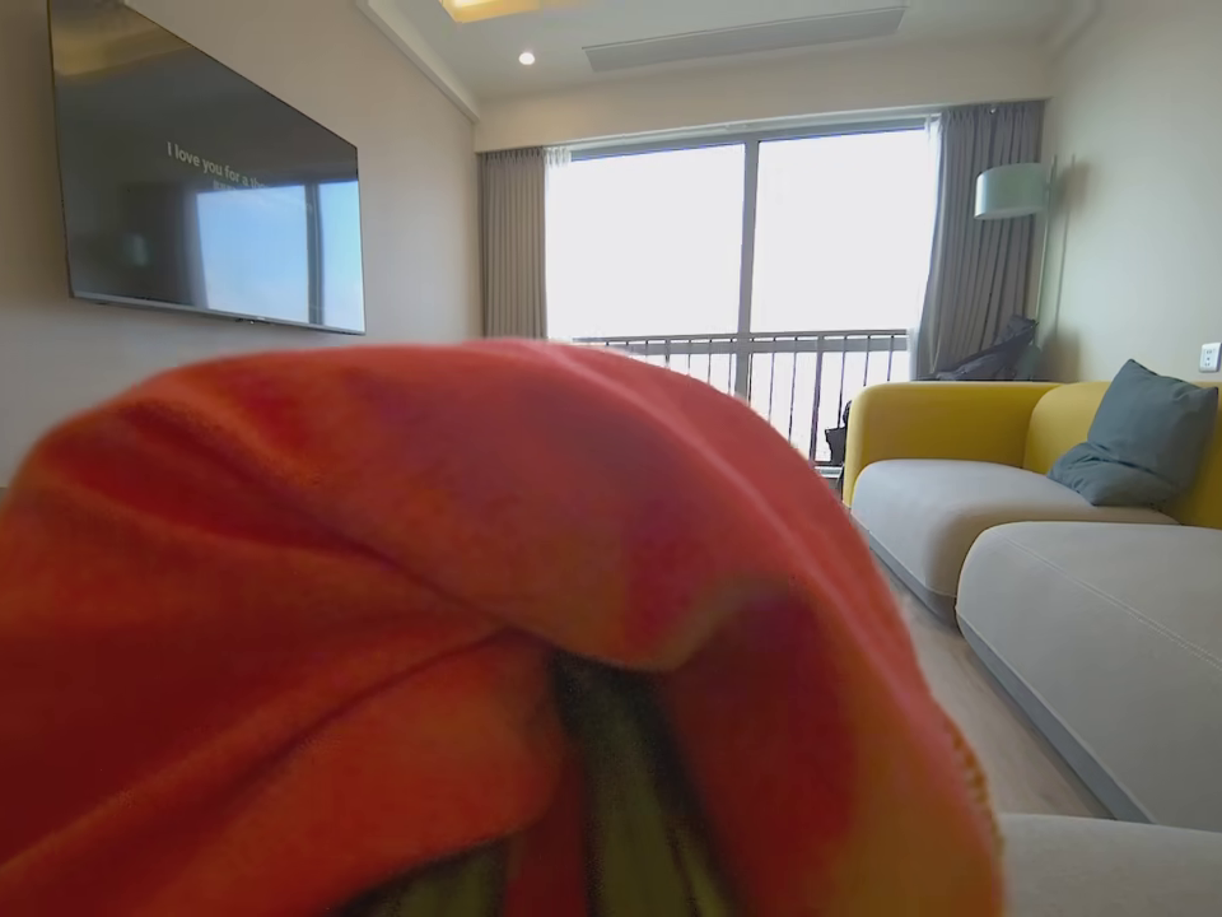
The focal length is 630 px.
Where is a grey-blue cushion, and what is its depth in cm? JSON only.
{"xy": [1134, 462], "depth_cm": 151.9}
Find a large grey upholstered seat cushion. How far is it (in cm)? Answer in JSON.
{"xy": [1169, 632], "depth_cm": 80.6}
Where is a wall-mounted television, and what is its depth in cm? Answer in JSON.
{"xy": [213, 199], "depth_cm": 186.8}
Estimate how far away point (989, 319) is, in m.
3.327
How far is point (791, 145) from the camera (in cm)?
375.4
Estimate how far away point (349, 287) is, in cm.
252.3
